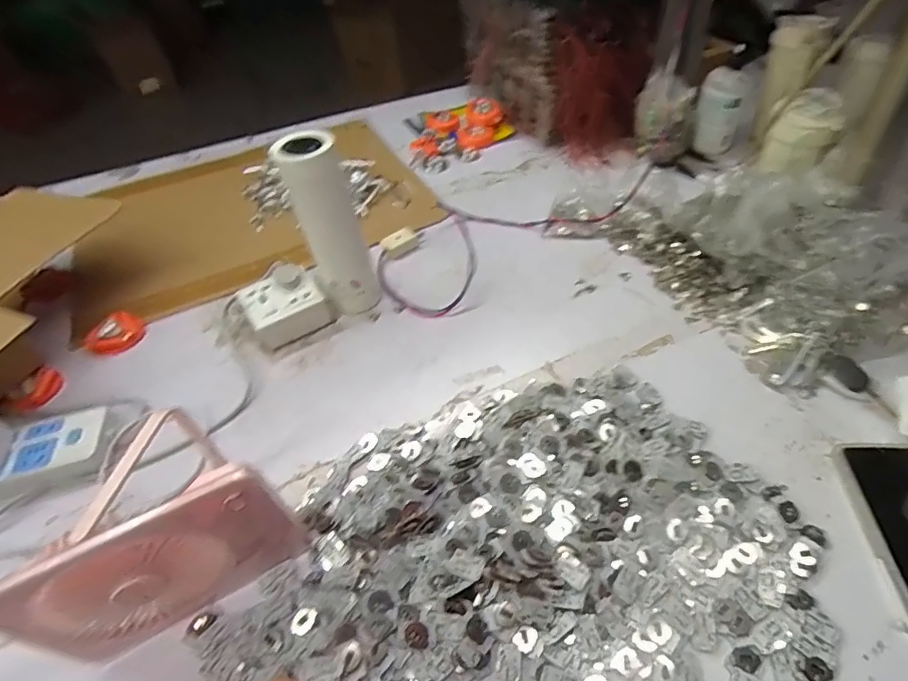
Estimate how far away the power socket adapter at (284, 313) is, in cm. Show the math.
Opposite edges: (247, 327), (319, 285)
Actual size: about 10.6 cm
Apparent size = sqrt((319 - 247)^2 + (327 - 285)^2) = 83 px
Focal length: about 500 px
Distance from the camera = focal length * actual size / apparent size = 500 * 10.6 / 83 = 63.9 cm
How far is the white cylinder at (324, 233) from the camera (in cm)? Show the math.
Opposite edges: (295, 131), (357, 315)
Actual size: about 22.9 cm
Apparent size = sqrt((357 - 295)^2 + (315 - 131)^2) = 194 px
Distance from the camera = focal length * actual size / apparent size = 500 * 22.9 / 194 = 59.0 cm
